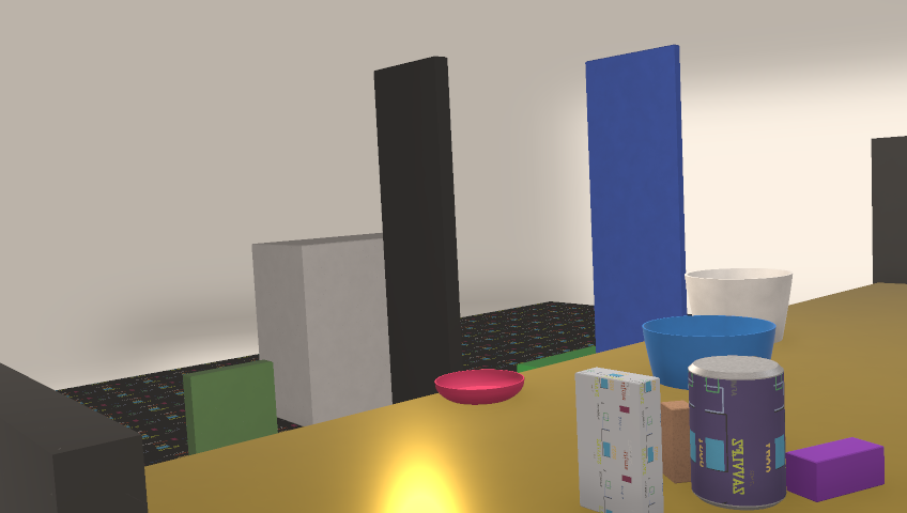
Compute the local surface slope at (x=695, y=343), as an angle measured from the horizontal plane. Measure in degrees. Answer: 82 degrees
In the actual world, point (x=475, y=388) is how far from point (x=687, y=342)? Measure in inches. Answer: 11 in
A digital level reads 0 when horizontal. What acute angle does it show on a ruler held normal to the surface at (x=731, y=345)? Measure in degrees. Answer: 8 degrees
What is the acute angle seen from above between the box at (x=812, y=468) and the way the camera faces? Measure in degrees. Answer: 66 degrees
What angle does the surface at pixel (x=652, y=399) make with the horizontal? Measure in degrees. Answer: 90 degrees
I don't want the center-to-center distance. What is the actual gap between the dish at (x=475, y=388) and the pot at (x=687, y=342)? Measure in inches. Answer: 7 in
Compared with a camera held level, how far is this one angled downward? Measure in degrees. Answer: 4 degrees
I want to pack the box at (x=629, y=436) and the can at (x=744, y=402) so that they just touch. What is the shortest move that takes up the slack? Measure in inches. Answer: 2 in
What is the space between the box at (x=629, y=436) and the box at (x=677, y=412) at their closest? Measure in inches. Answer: 3 in
